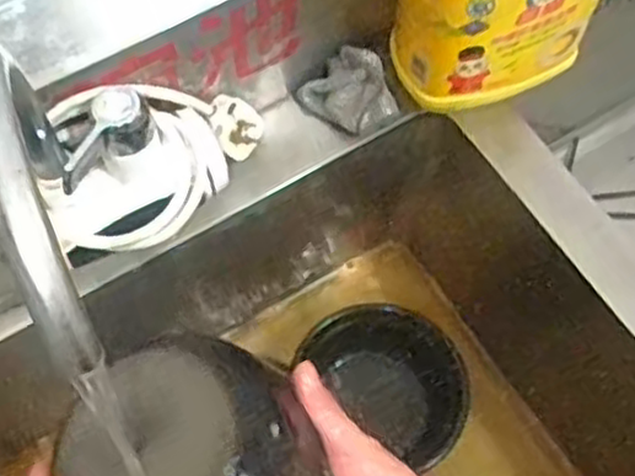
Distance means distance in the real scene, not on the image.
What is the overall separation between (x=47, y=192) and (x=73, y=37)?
0.333ft

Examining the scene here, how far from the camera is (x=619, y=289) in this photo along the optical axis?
61.6cm

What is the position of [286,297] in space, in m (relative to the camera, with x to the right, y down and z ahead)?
(-0.035, 0.067, 0.899)

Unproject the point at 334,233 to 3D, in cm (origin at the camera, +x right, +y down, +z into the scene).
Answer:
(1.9, -0.5, 89.2)

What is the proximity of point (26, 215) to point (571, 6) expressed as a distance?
0.444m

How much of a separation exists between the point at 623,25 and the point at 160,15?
696 mm

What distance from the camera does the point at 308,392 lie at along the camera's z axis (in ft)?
1.522

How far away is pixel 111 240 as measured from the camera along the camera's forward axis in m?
0.537

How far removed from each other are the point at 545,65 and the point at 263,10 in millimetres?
240

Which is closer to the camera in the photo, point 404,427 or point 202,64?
point 202,64

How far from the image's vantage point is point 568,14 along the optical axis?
0.604 m

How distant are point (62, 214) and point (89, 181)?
32mm

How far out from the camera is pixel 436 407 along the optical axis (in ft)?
2.599

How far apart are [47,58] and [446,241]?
1.651 ft

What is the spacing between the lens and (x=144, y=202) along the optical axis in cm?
54.4

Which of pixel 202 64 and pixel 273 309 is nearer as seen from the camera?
pixel 202 64

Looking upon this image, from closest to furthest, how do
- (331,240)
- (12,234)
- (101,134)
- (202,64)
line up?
(12,234), (101,134), (202,64), (331,240)

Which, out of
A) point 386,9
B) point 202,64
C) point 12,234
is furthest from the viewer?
point 386,9

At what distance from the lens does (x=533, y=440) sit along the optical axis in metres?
0.838

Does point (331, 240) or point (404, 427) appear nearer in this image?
point (404, 427)

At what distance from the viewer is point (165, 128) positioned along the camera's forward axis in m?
0.548

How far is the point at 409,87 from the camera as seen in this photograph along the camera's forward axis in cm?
67.2

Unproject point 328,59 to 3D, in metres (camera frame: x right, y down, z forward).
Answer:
(0.009, -0.149, 0.673)
